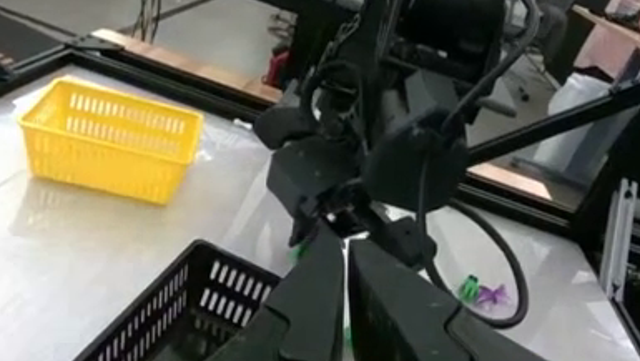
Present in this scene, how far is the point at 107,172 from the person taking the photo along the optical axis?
0.474 metres

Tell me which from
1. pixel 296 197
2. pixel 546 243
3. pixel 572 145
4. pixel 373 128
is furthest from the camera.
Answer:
pixel 572 145

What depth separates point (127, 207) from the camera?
1.583ft

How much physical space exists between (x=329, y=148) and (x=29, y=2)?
3393 mm

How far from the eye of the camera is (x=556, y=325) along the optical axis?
0.543 meters

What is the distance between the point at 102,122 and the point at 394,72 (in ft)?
1.103

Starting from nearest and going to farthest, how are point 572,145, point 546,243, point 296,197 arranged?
point 296,197
point 546,243
point 572,145

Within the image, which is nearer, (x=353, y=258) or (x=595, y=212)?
(x=353, y=258)

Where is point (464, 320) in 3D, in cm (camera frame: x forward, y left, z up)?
(7.2, -1.9, -1.8)

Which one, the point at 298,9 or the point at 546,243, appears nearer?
the point at 546,243

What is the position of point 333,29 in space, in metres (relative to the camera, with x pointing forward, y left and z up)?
(1.000, -0.024, 0.282)

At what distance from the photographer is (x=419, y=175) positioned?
331 millimetres

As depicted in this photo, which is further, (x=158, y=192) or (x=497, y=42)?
(x=158, y=192)

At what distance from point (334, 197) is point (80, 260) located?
0.204m

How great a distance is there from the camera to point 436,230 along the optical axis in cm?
62.8

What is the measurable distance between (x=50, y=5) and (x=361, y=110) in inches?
133.87

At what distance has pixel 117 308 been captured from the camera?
38.2 centimetres

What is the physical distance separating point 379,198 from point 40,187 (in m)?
0.313

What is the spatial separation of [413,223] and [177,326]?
0.652 feet

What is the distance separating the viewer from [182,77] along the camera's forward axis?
2.472 ft

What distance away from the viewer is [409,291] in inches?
3.18

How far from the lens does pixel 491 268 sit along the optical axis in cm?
59.4

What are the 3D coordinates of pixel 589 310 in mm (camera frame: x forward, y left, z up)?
(586, -286, -138)
